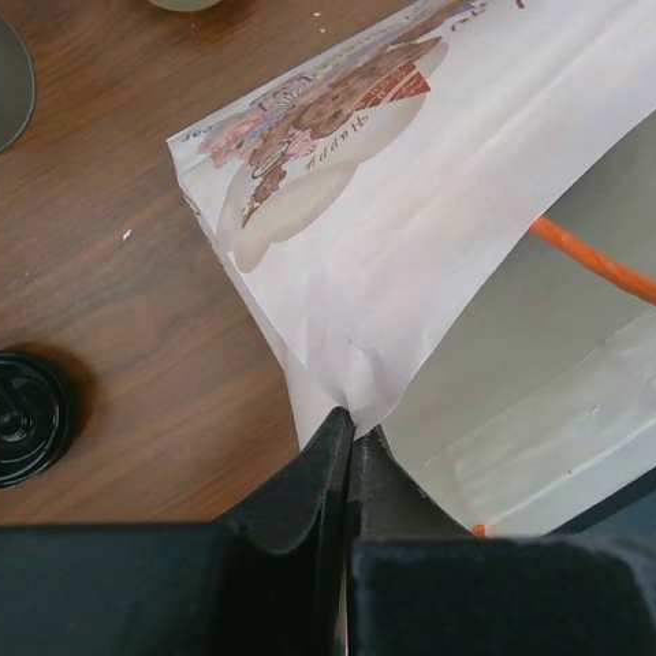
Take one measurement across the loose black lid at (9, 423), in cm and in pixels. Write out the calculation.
Physical size ≈ 8.8 cm
Edge pixels: (9, 351), (9, 485)
Size in pixels = 485 − 351 = 134 px
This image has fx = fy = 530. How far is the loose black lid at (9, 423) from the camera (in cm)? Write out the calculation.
Depth = focal length × physical size ÷ size in pixels = 530 × 8.8 ÷ 134 = 34.8 cm
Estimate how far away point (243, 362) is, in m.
0.391
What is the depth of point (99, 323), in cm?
37.6
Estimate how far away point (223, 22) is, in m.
0.352
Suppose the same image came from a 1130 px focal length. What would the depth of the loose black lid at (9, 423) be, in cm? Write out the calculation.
Depth = focal length × physical size ÷ size in pixels = 1130 × 8.8 ÷ 134 = 74.2 cm
